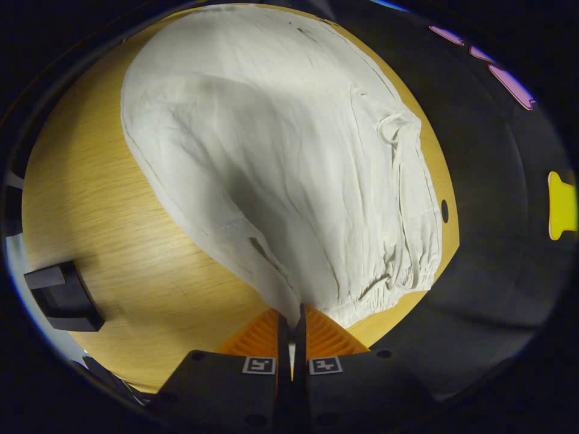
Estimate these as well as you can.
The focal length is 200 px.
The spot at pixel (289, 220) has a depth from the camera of 14 centimetres.
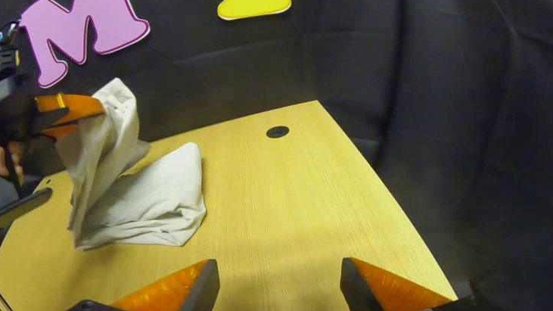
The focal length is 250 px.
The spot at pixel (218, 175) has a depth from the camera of 47 centimetres.
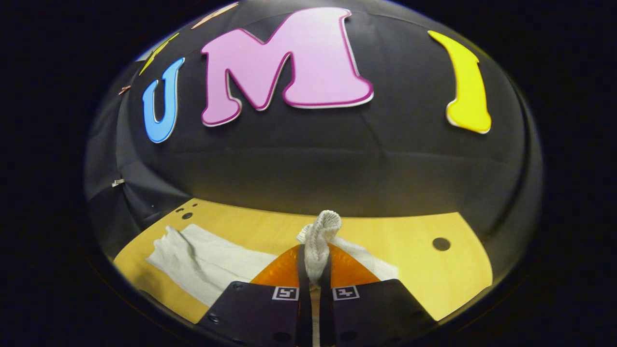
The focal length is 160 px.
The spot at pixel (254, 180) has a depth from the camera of 39 centimetres.
